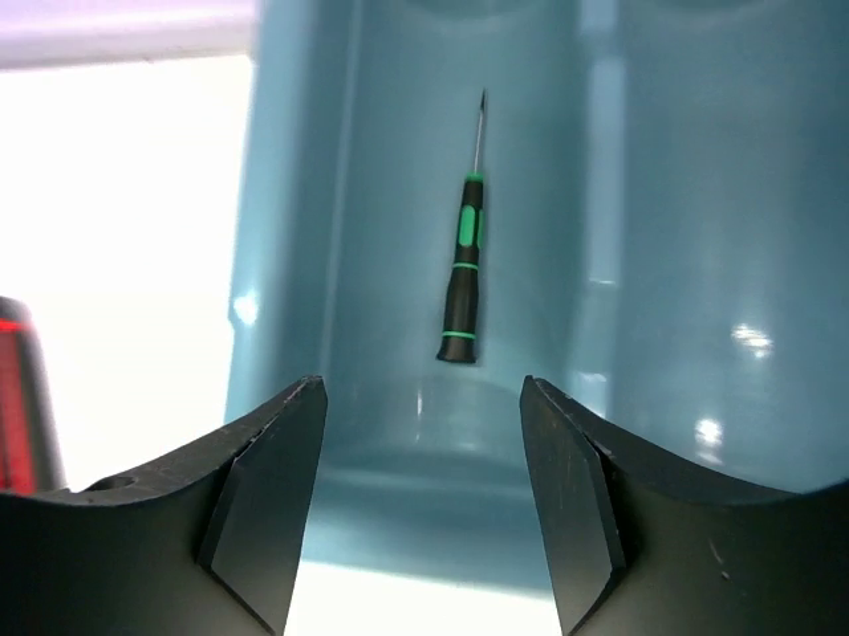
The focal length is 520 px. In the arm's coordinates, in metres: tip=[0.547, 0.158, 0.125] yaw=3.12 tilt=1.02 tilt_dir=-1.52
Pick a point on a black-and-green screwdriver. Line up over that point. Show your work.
Black-and-green screwdriver: pixel (460, 298)
Where the gripper would land: (450, 393)
Offset right in the image ~ 0.006 m
Offset up in the image ~ 0.045 m
Image right, in the arm's axes = (cos(yaw), sin(yaw)) = (cos(3.12), sin(3.12)) = (-1.000, 0.022)
Image up, in the arm's axes = (-sin(yaw), cos(yaw)) = (-0.022, -1.000)
Move = offset right * image right + offset up * image up = 0.006 * (-1.000, 0.022) + 0.045 * (-0.022, -1.000) = (-0.007, -0.045) m
New position = tip + move = (0.547, 0.158) + (-0.007, -0.045) = (0.540, 0.113) m
Length of the move = sqrt((-0.007)**2 + (-0.045)**2) = 0.046 m
Lined up to begin with (within 0.02 m)? 0.046 >= 0.02, so no
